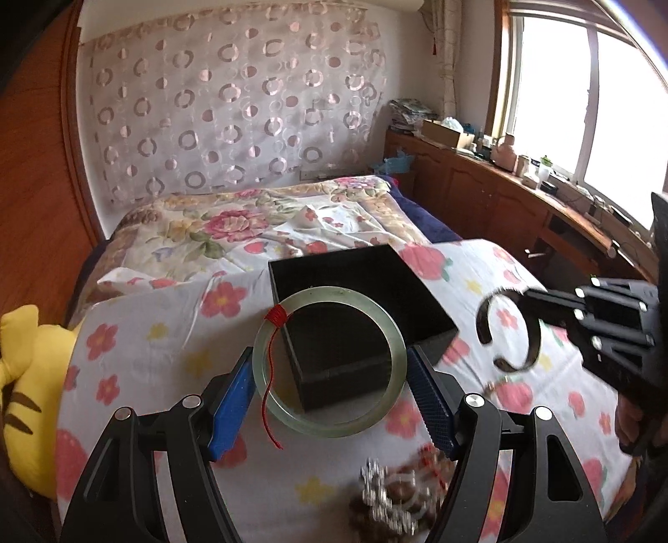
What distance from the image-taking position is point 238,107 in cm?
141.0

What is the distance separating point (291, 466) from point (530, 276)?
17.18 inches

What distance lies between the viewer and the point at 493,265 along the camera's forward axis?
0.356 meters

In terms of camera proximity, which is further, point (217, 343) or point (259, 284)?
point (259, 284)

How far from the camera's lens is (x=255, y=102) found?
4.705 feet

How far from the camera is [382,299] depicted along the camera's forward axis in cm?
26.7

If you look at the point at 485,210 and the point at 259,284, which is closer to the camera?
the point at 259,284

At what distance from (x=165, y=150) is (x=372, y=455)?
6.734ft

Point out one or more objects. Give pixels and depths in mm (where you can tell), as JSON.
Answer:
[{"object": "bed", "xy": [146, 346], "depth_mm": 211}, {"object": "jade bangle", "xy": [329, 361]}, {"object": "open black box", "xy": [381, 280], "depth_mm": 274}]

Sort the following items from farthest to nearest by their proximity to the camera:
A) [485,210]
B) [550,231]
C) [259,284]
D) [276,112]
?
[276,112], [485,210], [550,231], [259,284]

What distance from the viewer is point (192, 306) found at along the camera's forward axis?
25.9cm

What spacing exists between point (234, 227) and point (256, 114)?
3.819 feet

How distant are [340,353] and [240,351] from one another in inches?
3.70

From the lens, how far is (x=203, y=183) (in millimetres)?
1667

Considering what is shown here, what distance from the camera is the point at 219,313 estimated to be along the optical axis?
0.841 ft

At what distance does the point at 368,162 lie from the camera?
205.7 centimetres

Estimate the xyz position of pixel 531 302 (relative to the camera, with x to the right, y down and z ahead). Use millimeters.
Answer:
(139, 13, 141)

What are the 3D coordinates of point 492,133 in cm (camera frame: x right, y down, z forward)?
(116.8, -110.7, 138.7)
